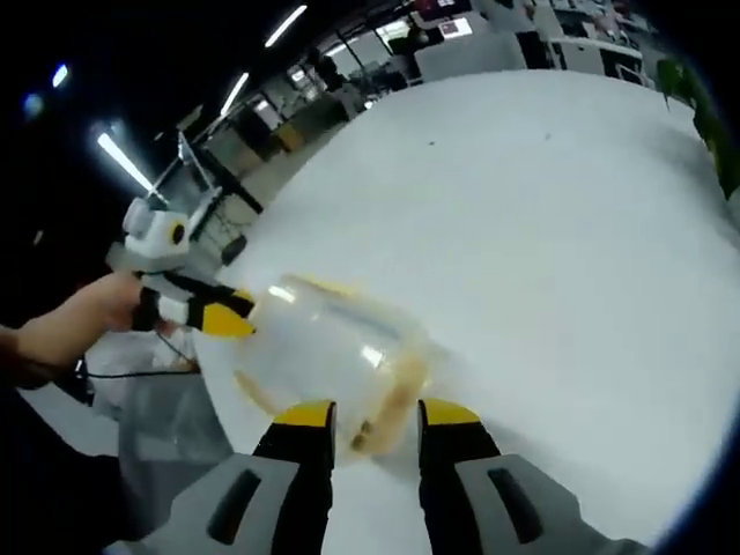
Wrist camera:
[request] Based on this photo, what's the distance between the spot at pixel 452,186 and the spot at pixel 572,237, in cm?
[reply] Approximately 17 cm.
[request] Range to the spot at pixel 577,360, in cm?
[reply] It's about 13 cm away.
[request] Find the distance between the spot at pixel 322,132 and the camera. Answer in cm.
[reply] 418 cm or so.
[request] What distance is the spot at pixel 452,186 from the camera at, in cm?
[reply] It's about 30 cm away.
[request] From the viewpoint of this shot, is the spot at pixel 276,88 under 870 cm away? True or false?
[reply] true
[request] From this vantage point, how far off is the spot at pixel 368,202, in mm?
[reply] It's about 376 mm away.
